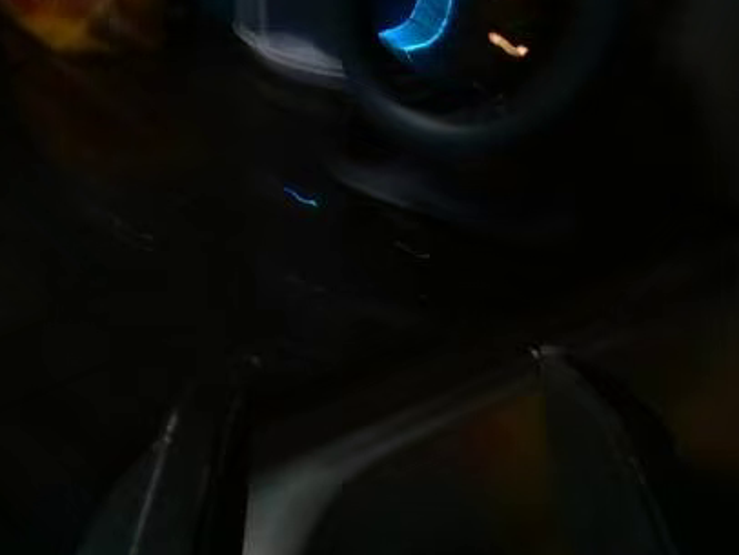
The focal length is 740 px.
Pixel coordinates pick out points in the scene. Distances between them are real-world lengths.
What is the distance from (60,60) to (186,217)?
0.843ft

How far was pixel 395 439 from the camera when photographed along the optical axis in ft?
1.059

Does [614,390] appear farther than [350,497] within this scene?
No

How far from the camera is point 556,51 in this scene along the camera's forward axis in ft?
1.085

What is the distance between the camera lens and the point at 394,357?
1.025ft

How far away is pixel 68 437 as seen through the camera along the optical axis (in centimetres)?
24.5

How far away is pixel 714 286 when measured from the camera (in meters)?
0.425

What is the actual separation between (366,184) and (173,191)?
107mm

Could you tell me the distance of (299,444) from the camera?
0.290 meters

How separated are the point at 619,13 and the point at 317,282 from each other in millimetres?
174

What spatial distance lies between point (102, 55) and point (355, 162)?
25.8cm

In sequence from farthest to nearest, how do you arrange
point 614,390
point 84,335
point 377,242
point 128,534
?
point 377,242 > point 84,335 > point 614,390 > point 128,534

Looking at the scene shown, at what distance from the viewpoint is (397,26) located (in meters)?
0.374

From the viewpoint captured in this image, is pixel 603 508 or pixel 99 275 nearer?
pixel 603 508

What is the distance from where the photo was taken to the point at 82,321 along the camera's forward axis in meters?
0.295

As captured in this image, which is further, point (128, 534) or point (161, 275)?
point (161, 275)

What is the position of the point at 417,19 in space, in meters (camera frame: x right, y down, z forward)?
(0.024, -0.130, 0.369)

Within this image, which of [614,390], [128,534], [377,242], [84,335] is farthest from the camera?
[377,242]

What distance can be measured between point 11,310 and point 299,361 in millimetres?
120

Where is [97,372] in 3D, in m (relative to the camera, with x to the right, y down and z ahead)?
(-0.102, 0.035, 0.271)

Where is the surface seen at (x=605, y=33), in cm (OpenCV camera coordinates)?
(10.1, -10.4, 31.6)

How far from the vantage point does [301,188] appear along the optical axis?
411 mm

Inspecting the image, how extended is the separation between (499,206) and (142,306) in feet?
0.637
